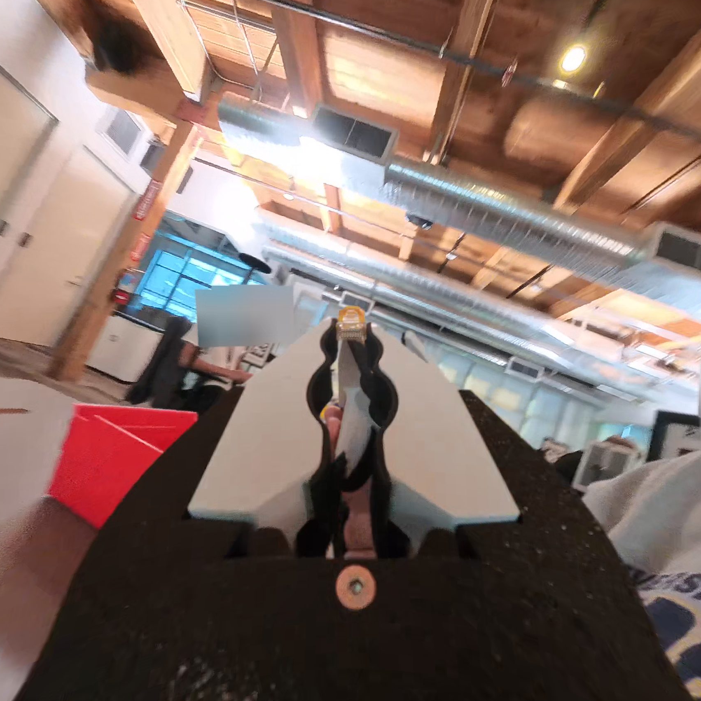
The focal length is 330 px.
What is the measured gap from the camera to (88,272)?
179.45 inches

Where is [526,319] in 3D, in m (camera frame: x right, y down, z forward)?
(2.532, -0.442, 4.773)

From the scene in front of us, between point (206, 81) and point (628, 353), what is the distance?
6254mm

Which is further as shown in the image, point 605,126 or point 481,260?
point 481,260

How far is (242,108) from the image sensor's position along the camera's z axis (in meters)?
2.759

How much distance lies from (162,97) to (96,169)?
1.317 meters

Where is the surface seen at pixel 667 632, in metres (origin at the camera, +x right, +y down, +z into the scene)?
(0.208, 0.185, 0.213)

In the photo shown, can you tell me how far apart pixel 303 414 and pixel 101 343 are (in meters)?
5.146

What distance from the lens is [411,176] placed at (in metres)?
2.646

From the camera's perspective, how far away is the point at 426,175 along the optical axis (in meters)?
2.630

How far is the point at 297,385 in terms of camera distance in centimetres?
9.6

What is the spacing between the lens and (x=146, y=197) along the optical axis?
3403mm

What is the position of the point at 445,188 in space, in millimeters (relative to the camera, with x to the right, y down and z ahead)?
(749, -1274, 2623)

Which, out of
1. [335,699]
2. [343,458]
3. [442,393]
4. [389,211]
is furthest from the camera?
[389,211]

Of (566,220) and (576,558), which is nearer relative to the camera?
(576,558)

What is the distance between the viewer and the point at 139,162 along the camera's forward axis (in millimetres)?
4580

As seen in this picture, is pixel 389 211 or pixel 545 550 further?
pixel 389 211

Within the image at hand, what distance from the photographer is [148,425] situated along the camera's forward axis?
480 mm

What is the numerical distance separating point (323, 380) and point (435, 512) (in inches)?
1.98

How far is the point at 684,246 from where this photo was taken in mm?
2441

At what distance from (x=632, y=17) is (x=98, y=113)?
4947 mm

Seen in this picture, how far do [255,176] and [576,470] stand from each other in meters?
5.184

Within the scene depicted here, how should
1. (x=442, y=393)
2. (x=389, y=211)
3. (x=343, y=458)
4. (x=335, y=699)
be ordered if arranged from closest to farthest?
(x=335, y=699) < (x=442, y=393) < (x=343, y=458) < (x=389, y=211)
